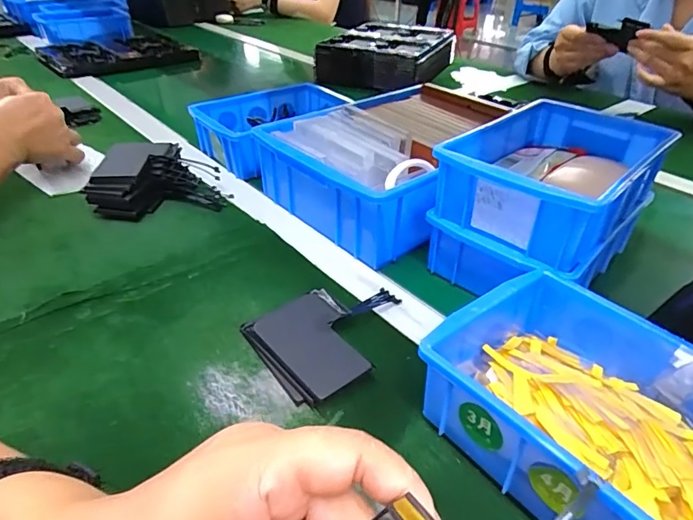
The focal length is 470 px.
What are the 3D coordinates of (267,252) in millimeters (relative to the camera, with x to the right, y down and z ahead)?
(-78, -7, 457)

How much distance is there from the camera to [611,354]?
316 millimetres

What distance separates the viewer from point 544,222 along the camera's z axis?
328 mm

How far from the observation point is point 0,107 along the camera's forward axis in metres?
0.498

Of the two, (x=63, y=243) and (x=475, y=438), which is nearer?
(x=475, y=438)

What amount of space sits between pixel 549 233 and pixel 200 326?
27.2 cm

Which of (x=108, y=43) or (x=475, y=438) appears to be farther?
(x=108, y=43)

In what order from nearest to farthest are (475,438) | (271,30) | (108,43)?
(475,438), (108,43), (271,30)

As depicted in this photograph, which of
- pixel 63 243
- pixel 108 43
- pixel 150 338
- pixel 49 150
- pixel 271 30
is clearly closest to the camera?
pixel 150 338

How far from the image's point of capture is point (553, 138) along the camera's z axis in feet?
1.571

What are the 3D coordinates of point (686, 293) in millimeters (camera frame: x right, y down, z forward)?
(197, 20, 269)

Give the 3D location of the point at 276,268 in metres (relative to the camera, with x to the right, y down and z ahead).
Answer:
(-0.065, 0.008, 0.436)

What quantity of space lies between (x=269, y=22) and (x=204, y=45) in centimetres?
33.0

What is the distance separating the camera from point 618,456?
0.256 meters

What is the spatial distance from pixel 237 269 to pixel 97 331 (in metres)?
0.125

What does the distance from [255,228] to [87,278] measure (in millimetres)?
162

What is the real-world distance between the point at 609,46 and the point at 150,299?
791 millimetres

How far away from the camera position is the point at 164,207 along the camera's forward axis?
0.518 metres

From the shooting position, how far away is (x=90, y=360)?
0.340m

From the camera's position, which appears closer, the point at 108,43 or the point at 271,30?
the point at 108,43

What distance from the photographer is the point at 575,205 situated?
306 mm

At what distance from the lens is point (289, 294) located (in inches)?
15.43
